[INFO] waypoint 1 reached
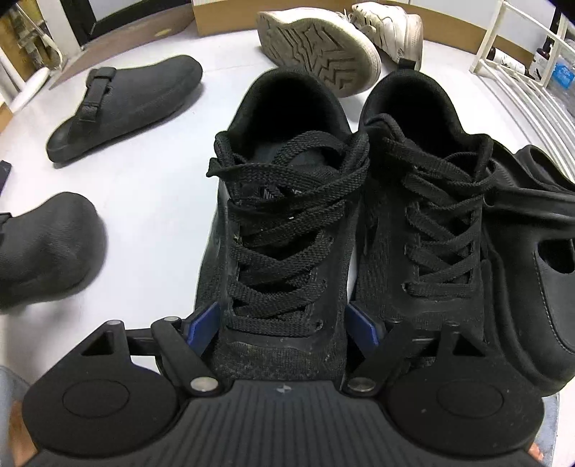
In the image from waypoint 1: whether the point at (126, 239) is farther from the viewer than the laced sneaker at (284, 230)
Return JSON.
{"result": true}
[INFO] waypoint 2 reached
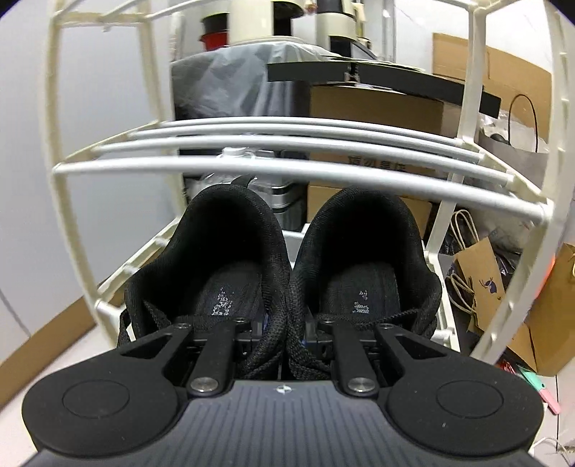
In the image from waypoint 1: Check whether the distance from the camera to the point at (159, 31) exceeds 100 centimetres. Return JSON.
{"result": false}
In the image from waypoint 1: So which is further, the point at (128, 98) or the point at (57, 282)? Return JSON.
{"result": "point at (128, 98)"}
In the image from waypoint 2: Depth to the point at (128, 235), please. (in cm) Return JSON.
{"result_cm": 51.2}
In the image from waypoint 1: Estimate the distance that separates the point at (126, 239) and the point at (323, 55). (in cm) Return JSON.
{"result_cm": 30.5}
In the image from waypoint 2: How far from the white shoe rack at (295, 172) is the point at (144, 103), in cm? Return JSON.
{"result_cm": 49.0}
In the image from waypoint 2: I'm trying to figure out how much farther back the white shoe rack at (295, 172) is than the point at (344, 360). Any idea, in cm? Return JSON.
{"result_cm": 7.4}
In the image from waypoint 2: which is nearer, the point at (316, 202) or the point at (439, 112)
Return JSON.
{"result": "point at (439, 112)"}
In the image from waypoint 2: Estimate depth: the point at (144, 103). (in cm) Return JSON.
{"result_cm": 44.0}
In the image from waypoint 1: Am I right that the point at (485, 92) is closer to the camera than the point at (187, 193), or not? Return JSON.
{"result": false}
